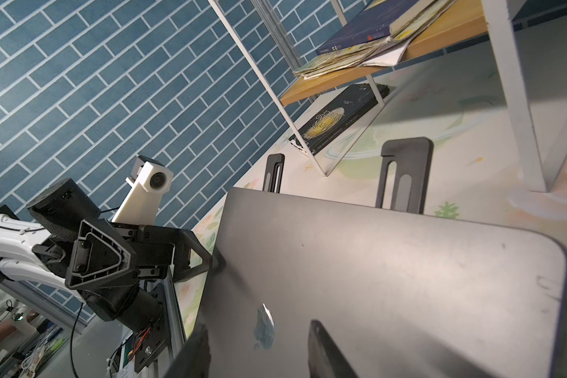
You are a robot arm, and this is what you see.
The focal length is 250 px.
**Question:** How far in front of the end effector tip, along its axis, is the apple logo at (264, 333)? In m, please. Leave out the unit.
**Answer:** 0.070

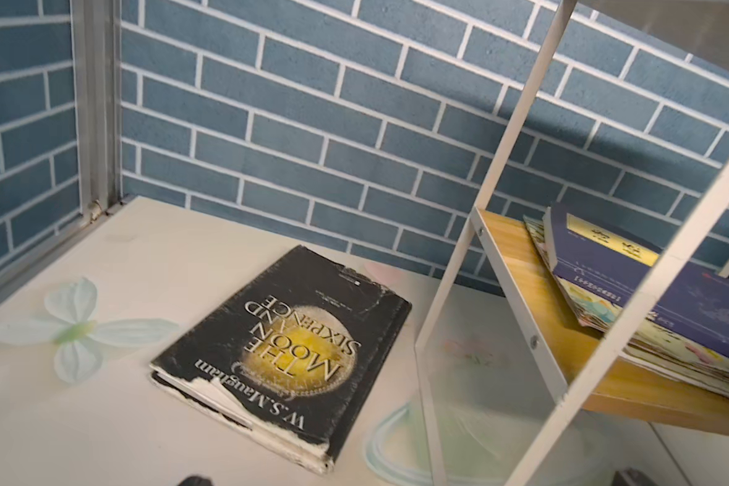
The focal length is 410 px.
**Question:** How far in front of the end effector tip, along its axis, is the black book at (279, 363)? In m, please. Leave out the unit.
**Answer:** 0.203

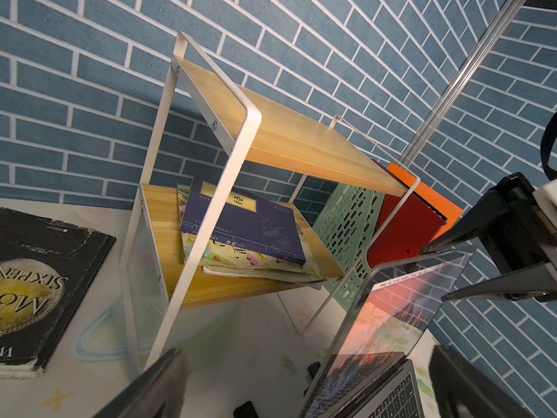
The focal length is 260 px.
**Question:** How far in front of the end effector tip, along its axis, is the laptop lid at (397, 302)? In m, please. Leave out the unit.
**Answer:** 0.089

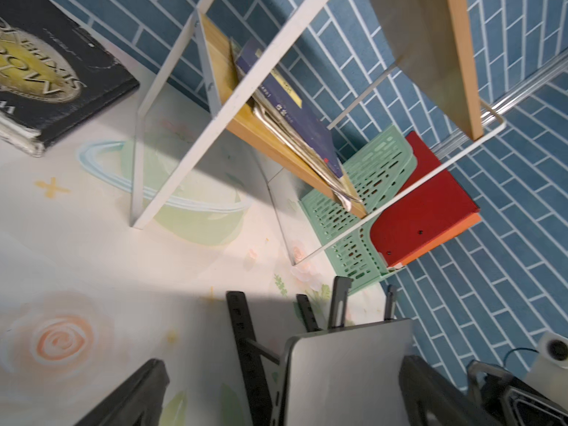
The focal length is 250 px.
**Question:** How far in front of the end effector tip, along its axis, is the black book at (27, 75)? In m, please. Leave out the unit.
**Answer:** 0.222

